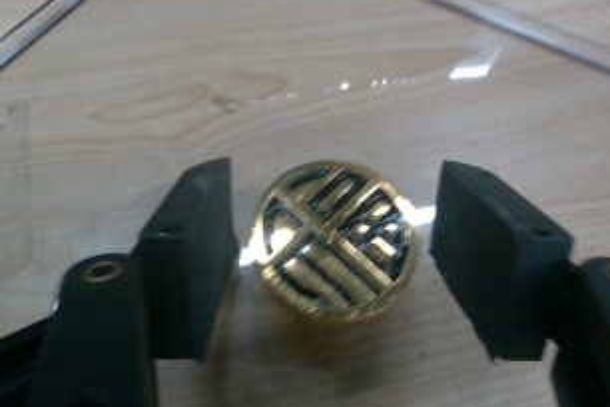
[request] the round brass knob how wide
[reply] Just about 0.031 m.
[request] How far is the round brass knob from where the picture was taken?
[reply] 0.083 m.
